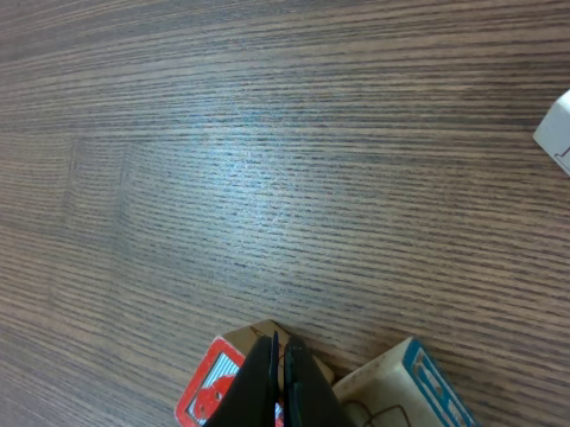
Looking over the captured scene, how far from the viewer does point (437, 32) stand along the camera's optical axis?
4.63 inches

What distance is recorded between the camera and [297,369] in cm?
7.3

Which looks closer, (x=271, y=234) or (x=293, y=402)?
(x=293, y=402)

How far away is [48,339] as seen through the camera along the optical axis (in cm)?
18.1

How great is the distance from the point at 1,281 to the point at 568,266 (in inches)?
9.70

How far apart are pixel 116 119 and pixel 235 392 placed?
148 millimetres

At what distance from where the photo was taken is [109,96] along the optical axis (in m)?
0.178

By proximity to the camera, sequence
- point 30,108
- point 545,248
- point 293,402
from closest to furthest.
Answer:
point 293,402 → point 545,248 → point 30,108

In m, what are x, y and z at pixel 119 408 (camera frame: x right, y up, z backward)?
(-0.069, -0.081, -0.159)

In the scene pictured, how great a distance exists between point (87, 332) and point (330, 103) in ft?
0.471

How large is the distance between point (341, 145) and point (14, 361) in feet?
0.634

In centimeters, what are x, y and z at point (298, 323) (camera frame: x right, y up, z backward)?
(0.5, -3.7, -12.9)

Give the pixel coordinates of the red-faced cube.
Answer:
(215, 389)

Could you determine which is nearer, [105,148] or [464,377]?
[464,377]

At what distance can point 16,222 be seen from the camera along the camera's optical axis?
20.0cm

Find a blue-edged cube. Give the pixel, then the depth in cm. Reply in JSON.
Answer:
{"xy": [417, 382], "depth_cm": 8.5}

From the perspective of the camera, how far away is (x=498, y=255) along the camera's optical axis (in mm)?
106

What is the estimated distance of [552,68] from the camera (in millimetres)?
104

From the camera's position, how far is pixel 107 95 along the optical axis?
0.178 m
